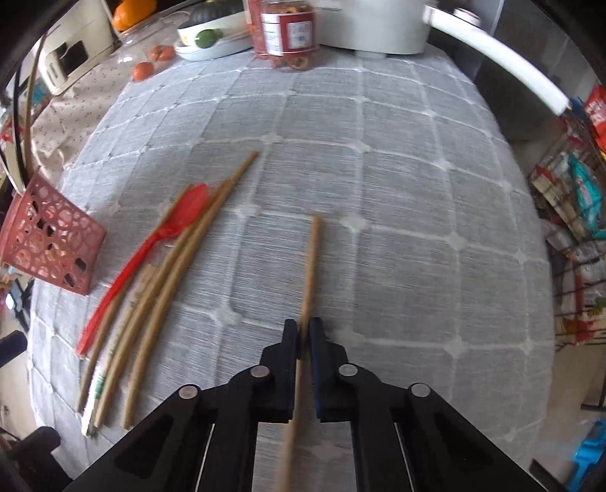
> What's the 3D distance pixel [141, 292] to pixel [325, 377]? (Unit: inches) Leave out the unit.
5.3
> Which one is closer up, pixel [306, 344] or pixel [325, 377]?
pixel [325, 377]
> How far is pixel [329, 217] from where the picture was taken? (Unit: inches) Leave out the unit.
5.7
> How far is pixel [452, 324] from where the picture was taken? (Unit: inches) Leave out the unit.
4.7
